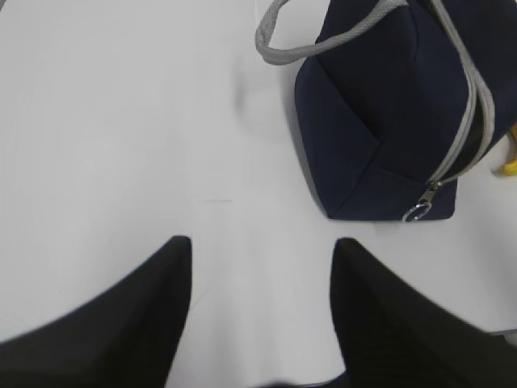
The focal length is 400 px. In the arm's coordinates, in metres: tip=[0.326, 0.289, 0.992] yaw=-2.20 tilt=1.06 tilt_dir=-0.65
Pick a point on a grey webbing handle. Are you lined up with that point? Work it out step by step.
Grey webbing handle: at (273, 56)
Spot straight below the gripper: below the image
Gap right in the image ~ 0.013 m
Gap up in the image ~ 0.272 m
Image right, in the arm's axes = (cos(yaw), sin(yaw)) = (cos(-2.20), sin(-2.20)) = (-0.589, -0.808)
Image up, in the arm's axes = (-sin(yaw), cos(yaw)) = (0.808, -0.589)
Move = gap right * image right + gap up * image up = 0.013 * (-0.589, -0.808) + 0.272 * (0.808, -0.589) = (0.212, -0.171) m
Target = tip + move = (0.326, 0.289) + (0.212, -0.171) = (0.538, 0.118) m
Distance to move = sqrt(0.212**2 + (-0.171)**2) = 0.272 m
Lined up (within 0.02 m)? 0.272 >= 0.02, so no
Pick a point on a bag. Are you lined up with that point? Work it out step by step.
Bag: at (406, 86)
Spot straight below the gripper: below the image
Gap right in the image ~ 0.113 m
Gap up in the image ~ 0.200 m
Image right, in the arm's axes = (cos(yaw), sin(yaw)) = (cos(-2.20), sin(-2.20)) = (-0.589, -0.808)
Image up, in the arm's axes = (-sin(yaw), cos(yaw)) = (0.808, -0.589)
Move = gap right * image right + gap up * image up = 0.113 * (-0.589, -0.808) + 0.200 * (0.808, -0.589) = (0.095, -0.209) m
Target = tip + move = (0.326, 0.289) + (0.095, -0.209) = (0.421, 0.080) m
Distance to move = sqrt(0.095**2 + (-0.209)**2) = 0.230 m
Lined up (within 0.02 m)? 0.230 >= 0.02, so no
